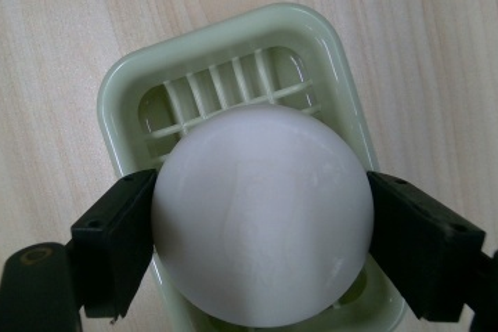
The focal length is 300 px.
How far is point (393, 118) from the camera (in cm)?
13.0
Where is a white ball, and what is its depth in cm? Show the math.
Pixel: (263, 212)
Endpoints: (152, 215), (372, 215)
Size in the image = 372 − 152 = 220 px
True size ≈ 5.6 cm
Depth = focal length × true size / size in the image = 300 × 5.6 / 220 = 7.6 cm
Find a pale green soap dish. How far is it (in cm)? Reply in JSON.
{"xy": [264, 57], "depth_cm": 11.7}
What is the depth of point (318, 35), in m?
0.095
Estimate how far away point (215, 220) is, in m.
0.072
